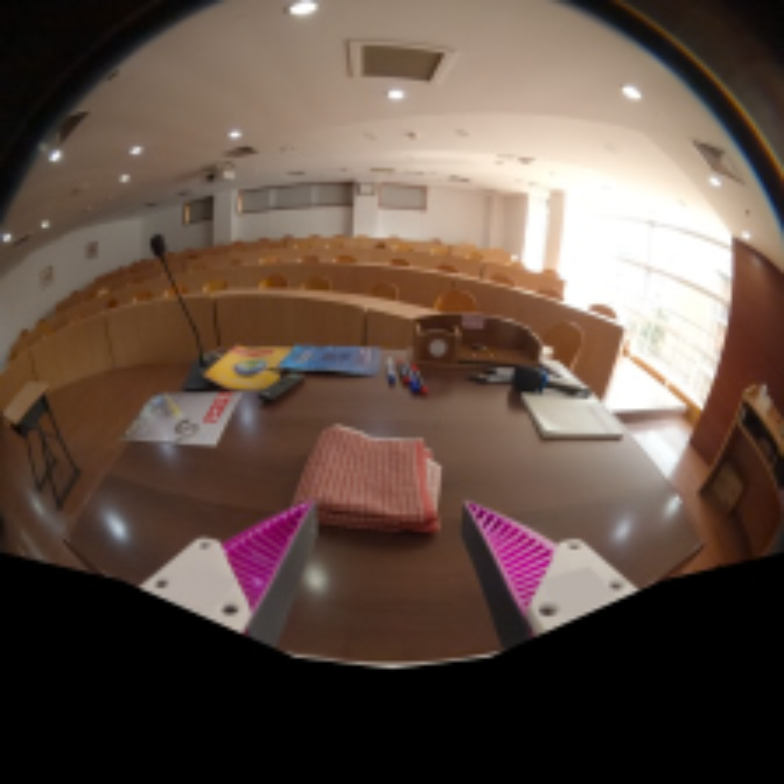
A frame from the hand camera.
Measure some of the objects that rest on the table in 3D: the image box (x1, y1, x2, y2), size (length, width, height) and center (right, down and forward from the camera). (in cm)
- red checkered cloth: [294, 427, 441, 532]; [20.3, 17.0, 4.3]; [-2.8, 13.6, 45.5] cm

